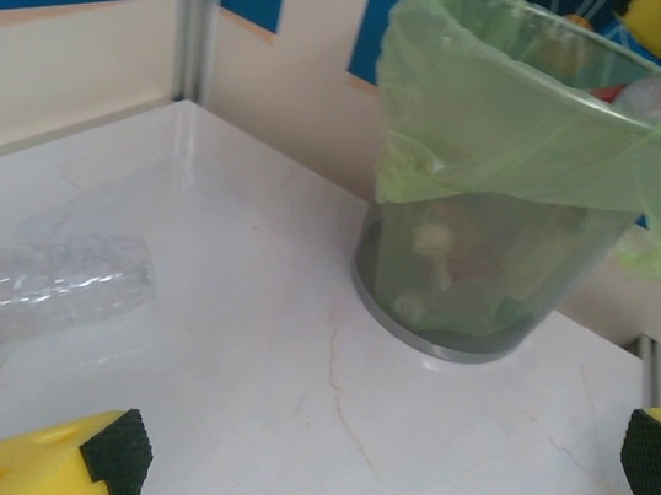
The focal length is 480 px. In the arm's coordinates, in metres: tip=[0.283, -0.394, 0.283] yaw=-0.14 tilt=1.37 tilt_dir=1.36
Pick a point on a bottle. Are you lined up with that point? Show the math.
Bottle: at (76, 280)
Going straight down, the gripper lands: below the picture
Error right in the picture ≈ -0.168 m
Error up in the picture ≈ 0.214 m
Picture right, in the arm's axes = (cos(yaw), sin(yaw)) = (cos(-0.14), sin(-0.14)) = (0.990, -0.140)
Picture up, in the arm's axes = (-sin(yaw), cos(yaw)) = (0.140, 0.990)
Move = error right × picture right + error up × picture up = -0.168 × (0.990, -0.140) + 0.214 × (0.140, 0.990) = (-0.136, 0.235) m
Target = tip + move = (0.283, -0.394) + (-0.136, 0.235) = (0.147, -0.159) m
Length of the move = √((-0.136)² + 0.235²) = 0.272 m
Lined up (within 0.02 m)? 0.272 ≥ 0.02, so no
